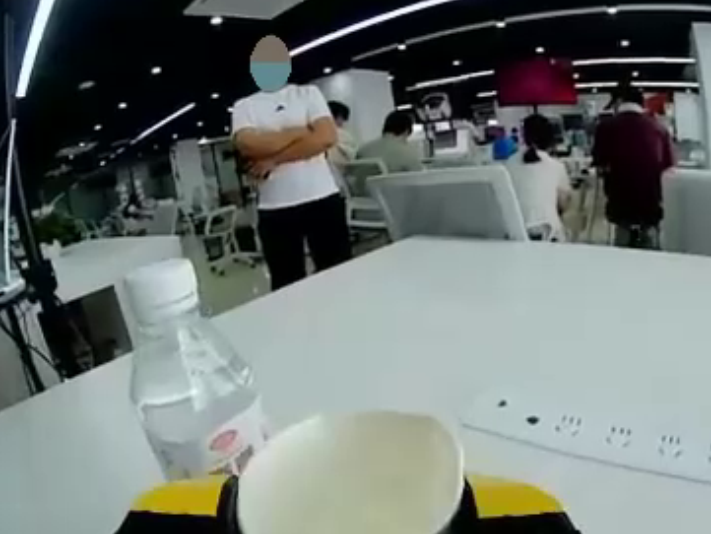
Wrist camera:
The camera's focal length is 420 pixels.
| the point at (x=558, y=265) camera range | 67.9 centimeters |
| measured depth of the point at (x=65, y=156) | 457.7 centimeters |
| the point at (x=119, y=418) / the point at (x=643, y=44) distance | 636.9 centimeters |
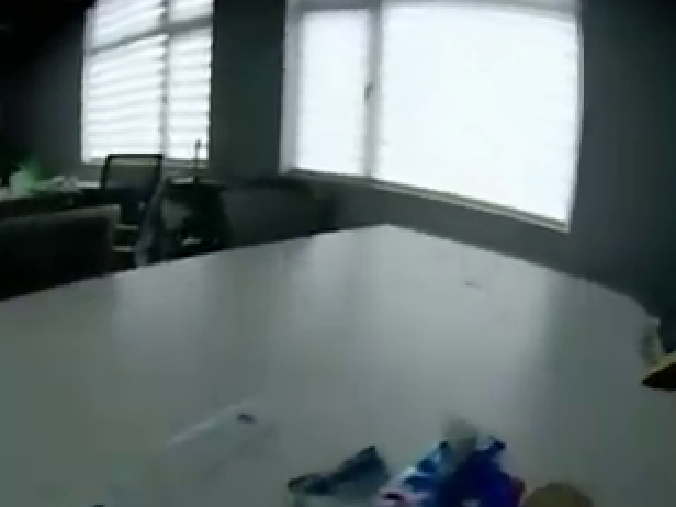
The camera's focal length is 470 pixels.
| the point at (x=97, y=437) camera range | 38.1 centimeters |
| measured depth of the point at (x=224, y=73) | 298.5 centimeters |
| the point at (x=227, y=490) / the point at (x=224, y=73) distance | 308.2 centimeters |
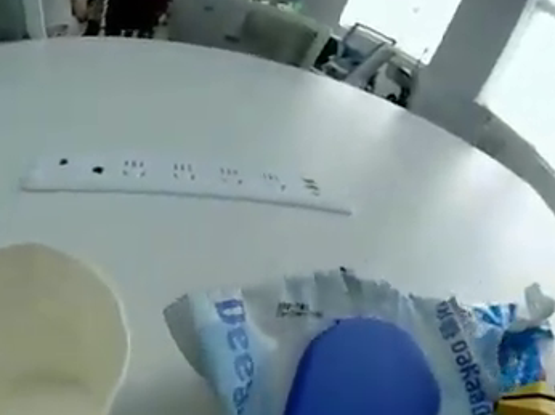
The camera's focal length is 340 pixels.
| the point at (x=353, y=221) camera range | 29.0 centimeters |
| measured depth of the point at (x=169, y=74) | 44.6 centimeters |
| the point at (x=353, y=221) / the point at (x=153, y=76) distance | 33.8 centimeters |
